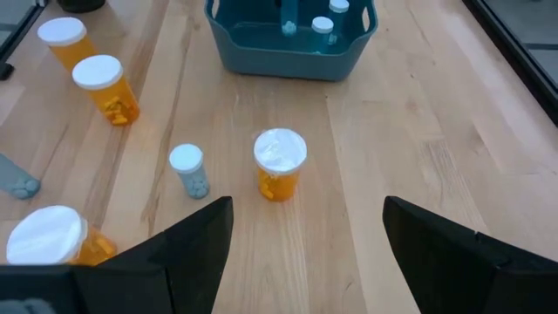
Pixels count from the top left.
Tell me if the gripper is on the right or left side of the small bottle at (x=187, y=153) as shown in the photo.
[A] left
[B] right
B
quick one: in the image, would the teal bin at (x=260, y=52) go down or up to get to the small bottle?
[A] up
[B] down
B
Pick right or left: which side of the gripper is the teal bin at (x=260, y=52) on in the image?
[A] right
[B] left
B
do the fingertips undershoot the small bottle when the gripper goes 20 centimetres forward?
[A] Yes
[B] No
B
